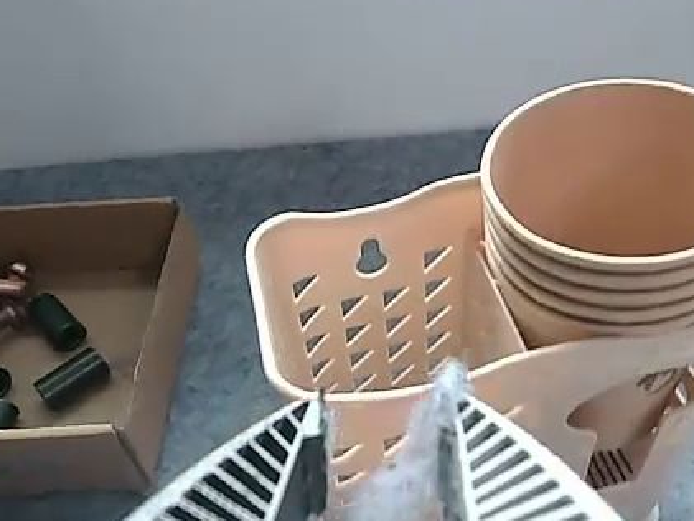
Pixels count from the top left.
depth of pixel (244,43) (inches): 19.3
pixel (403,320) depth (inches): 11.1
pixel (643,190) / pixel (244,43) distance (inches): 12.7
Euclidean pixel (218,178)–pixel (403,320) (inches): 10.9
